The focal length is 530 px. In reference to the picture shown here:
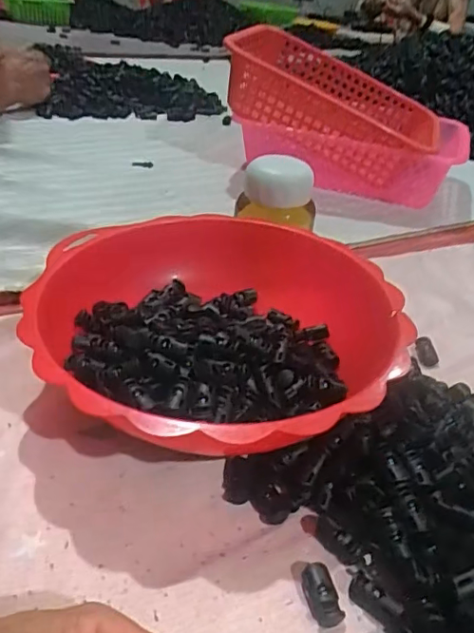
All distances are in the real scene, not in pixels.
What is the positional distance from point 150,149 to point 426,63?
667 mm

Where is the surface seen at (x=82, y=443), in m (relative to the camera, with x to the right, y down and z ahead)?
(-0.096, 0.079, 0.337)

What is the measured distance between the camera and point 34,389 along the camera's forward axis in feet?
1.213

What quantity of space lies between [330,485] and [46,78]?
29.03 inches

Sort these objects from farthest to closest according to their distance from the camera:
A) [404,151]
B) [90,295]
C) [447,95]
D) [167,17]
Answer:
1. [167,17]
2. [447,95]
3. [404,151]
4. [90,295]

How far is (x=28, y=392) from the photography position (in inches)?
14.48

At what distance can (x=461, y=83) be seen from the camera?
102.9 centimetres

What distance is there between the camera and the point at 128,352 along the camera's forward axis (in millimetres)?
326

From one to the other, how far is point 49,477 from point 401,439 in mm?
206

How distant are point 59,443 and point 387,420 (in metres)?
0.204

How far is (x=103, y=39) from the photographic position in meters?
1.520

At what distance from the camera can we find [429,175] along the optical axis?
645 millimetres

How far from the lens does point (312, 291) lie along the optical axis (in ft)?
1.378

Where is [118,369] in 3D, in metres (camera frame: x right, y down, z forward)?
(-0.070, 0.031, 0.319)

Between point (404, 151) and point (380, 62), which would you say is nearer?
point (404, 151)

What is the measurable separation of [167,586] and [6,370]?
20.0cm

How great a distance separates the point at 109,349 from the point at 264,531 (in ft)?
0.459

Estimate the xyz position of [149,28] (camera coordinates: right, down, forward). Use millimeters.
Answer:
(-241, -796, 1466)

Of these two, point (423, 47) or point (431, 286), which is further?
point (423, 47)

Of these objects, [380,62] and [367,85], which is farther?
[380,62]

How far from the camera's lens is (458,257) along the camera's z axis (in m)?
0.569

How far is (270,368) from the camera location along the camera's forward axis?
1.148 ft

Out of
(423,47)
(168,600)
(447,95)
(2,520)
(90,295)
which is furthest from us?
(423,47)
